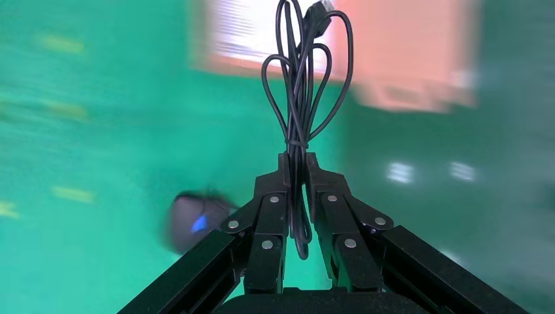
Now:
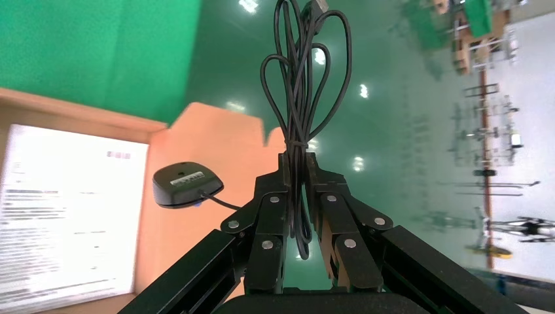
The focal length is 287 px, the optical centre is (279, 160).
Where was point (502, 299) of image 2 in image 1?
on the gripper
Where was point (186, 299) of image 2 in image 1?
on the gripper
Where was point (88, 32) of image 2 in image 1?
out of view
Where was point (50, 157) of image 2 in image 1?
out of view
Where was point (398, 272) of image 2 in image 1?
on the gripper
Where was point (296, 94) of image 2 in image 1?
moved
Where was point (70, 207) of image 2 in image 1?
out of view
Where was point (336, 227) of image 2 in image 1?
on the gripper
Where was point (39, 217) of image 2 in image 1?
out of view
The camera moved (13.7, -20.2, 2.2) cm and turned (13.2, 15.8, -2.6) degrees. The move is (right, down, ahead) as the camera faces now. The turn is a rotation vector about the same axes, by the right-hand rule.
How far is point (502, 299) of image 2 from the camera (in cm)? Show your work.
Same point in image 1: it moves with the camera, so can't triangulate
Estimated depth: about 6.9 cm
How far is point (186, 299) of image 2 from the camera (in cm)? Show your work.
Same point in image 1: it moves with the camera, so can't triangulate
Estimated depth: about 7.7 cm
